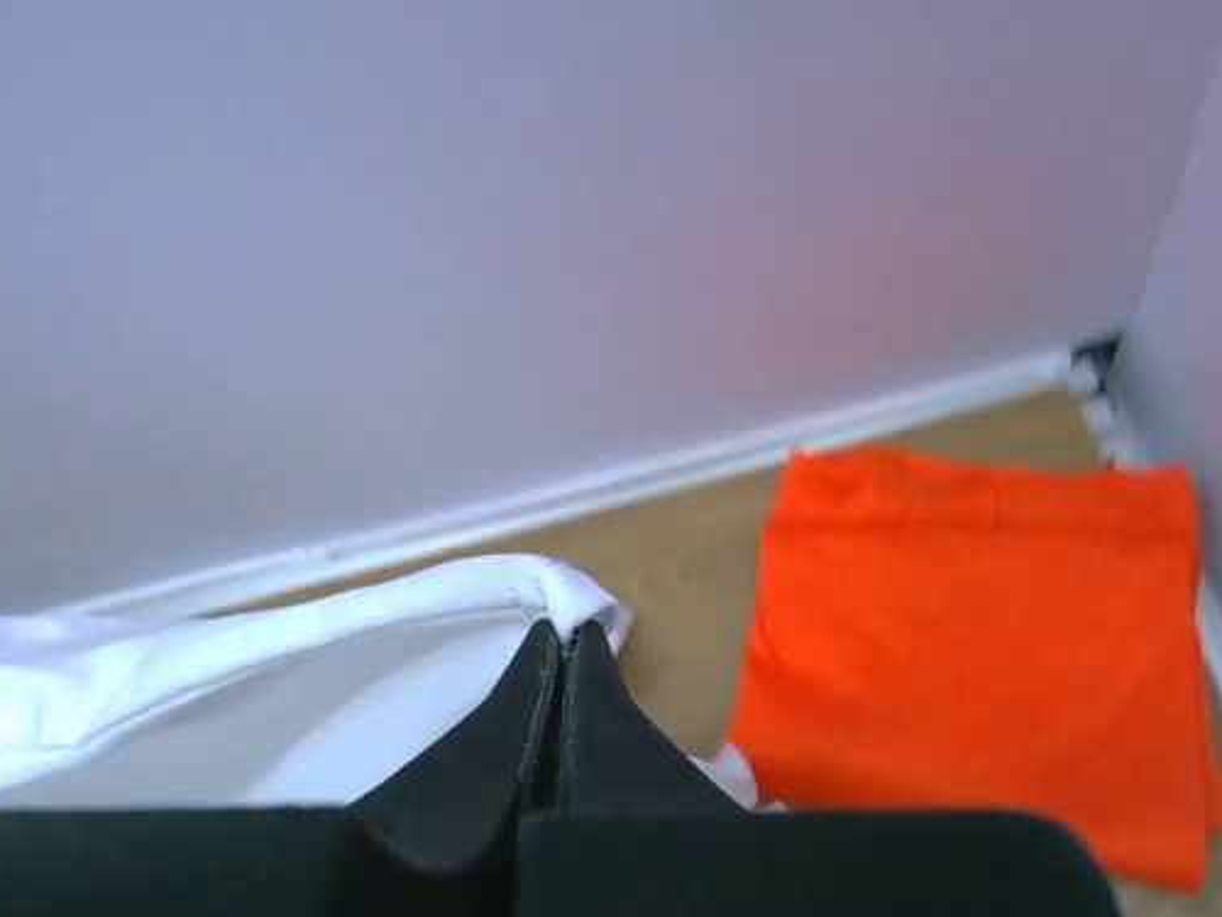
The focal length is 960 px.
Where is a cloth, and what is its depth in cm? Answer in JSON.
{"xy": [976, 632], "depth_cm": 50.6}
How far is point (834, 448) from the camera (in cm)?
60.4
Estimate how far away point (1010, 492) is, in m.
0.541
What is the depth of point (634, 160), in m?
0.418
